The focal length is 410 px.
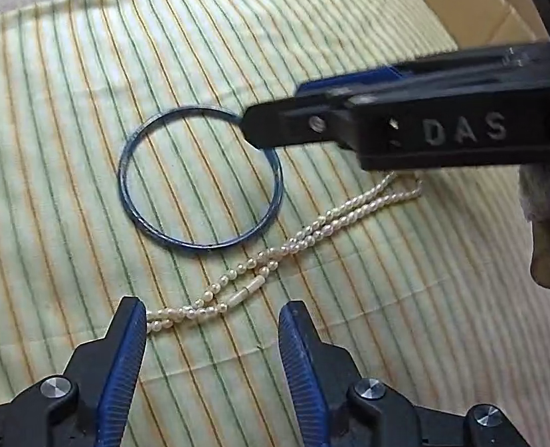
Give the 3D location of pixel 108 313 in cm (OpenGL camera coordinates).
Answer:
(-5.9, -3.3, -13.6)

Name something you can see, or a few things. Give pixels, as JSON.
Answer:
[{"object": "necklace", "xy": [274, 259]}, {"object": "bangle", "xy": [200, 176]}]

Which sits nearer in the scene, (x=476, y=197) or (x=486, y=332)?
(x=486, y=332)

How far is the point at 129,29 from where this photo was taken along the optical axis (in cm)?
18.8

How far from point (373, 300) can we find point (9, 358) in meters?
0.15

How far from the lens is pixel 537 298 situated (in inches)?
8.21

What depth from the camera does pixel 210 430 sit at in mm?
133

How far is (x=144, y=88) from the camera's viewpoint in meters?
0.18

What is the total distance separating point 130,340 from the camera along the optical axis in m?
0.09

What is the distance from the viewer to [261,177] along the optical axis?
17.8 cm

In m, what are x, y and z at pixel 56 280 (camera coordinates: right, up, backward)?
(-0.079, -0.022, -0.133)

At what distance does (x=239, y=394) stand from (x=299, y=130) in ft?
0.32

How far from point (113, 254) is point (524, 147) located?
0.14 metres

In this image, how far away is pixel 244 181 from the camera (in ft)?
0.57

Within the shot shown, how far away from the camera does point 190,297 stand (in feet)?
0.49

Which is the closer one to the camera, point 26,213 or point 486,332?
point 26,213

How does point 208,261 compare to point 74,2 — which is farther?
point 74,2

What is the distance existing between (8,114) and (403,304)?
197 millimetres
